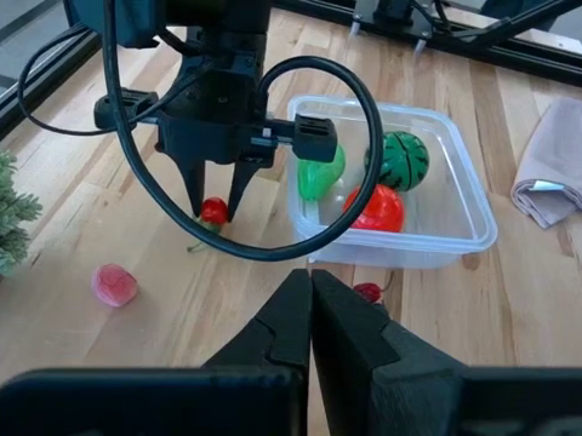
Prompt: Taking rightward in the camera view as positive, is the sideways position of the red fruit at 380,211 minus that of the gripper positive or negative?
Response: Positive

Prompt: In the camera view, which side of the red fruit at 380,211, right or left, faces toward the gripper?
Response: Left

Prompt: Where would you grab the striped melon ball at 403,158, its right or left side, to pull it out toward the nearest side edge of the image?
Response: Right

